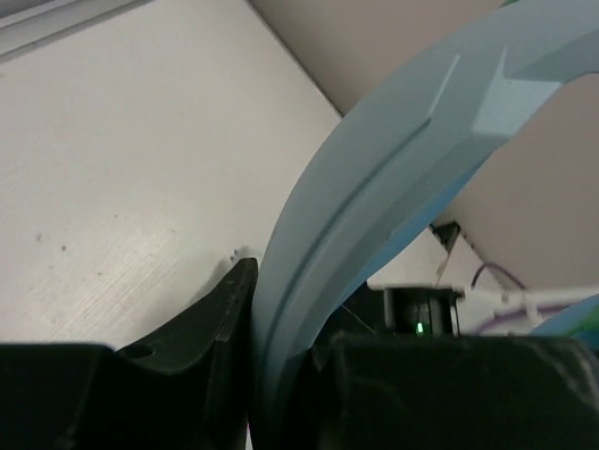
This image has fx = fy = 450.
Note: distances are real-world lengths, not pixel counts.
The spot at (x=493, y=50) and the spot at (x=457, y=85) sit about 0.9 centimetres from each other.
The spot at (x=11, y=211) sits 46.0 centimetres from the camera.
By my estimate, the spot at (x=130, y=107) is 58.2 centimetres from the camera.
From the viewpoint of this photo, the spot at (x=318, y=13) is 80.8 centimetres away.
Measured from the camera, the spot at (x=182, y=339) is 8.1 centimetres away.
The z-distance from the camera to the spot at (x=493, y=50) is 7.6 centimetres.
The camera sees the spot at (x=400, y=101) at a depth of 8.2 centimetres.
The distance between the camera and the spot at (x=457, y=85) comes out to 7.6 centimetres.
